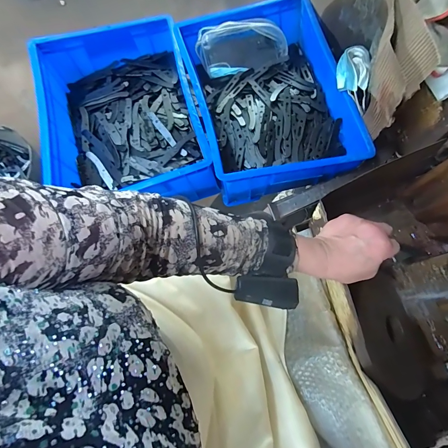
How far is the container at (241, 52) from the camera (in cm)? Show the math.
Edge pixels: (197, 55), (285, 37)
Actual size: about 20.9 cm
Size in pixels = sqrt((285 - 197)^2 + (55 - 37)^2) = 90 px
Focal length: about 290 px
Distance = focal length * actual size / size in pixels = 290 * 20.9 / 90 = 67.3 cm
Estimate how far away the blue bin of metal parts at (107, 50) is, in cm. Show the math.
Edge pixels: (28, 42), (217, 193)
Actual size: about 51.5 cm
Size in pixels = sqrt((217 - 28)^2 + (193 - 42)^2) = 242 px
Distance = focal length * actual size / size in pixels = 290 * 51.5 / 242 = 61.7 cm
